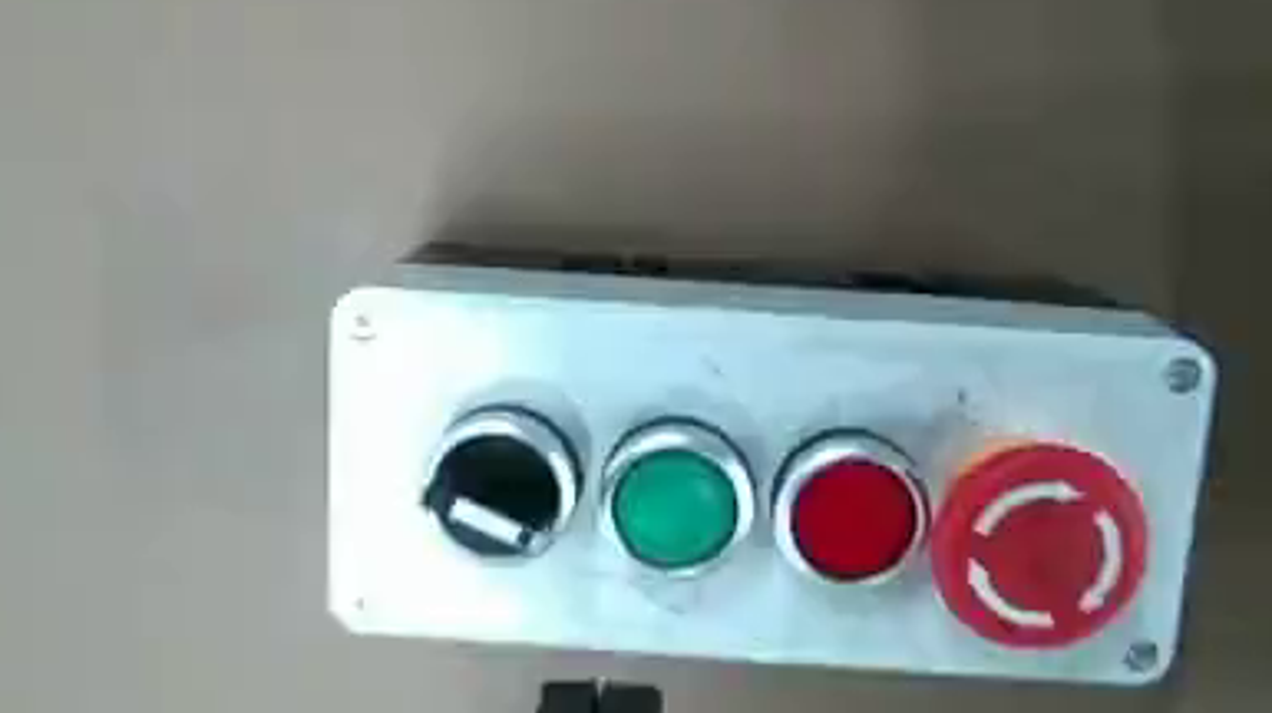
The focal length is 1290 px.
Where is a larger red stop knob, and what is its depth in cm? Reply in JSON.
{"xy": [1039, 549], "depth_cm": 22.8}
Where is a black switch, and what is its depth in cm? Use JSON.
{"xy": [497, 486], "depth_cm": 23.8}
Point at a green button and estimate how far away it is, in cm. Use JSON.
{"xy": [675, 506], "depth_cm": 23.9}
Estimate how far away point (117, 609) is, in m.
0.33
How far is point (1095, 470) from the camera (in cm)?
22.9
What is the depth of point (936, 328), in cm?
24.4
